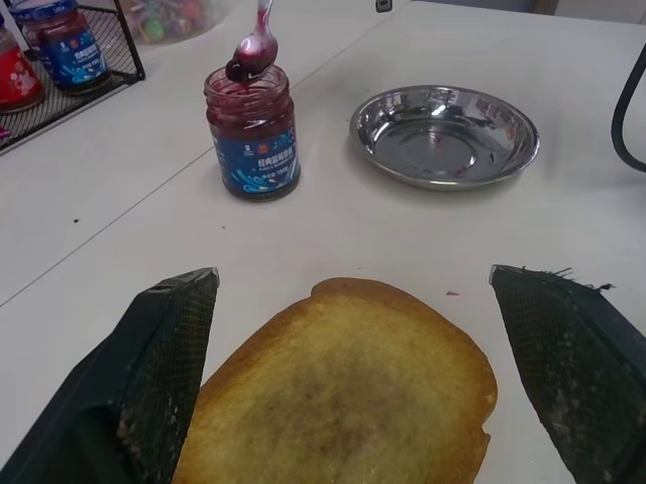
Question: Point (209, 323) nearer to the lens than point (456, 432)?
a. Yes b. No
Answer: a

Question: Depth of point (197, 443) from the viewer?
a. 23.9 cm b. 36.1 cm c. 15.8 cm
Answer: c

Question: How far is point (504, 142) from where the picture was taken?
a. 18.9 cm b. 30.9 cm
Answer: b

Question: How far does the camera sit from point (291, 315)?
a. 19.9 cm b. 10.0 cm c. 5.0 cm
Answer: a

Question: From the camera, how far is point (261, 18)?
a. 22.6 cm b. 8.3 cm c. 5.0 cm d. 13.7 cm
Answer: a

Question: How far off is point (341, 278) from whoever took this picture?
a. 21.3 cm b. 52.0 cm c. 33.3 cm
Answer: a

